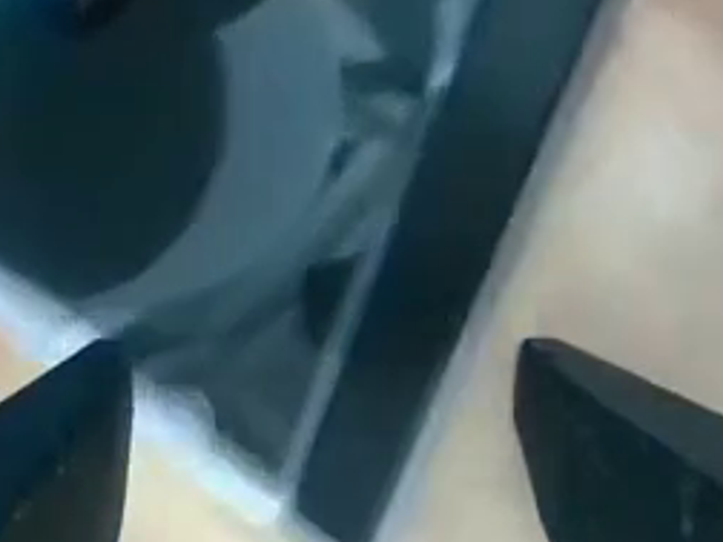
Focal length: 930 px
Find the depth of point column 147, row 291.
14.4cm, roughly.
Estimate how far from the lens the case at column 345, row 509 is.
It's 13.5cm away.
How far do you reckon the case at column 345, row 509 is from point column 707, row 342?
approx 5.5cm
Point column 707, row 342 closer than 8cm to the lens? Return a boolean.
False
How far away from the viewer does point column 93, row 293 sit?
Depth: 15.0cm.
Is the separation between point column 497, row 202 and the camera under 28cm? Return a boolean.
True
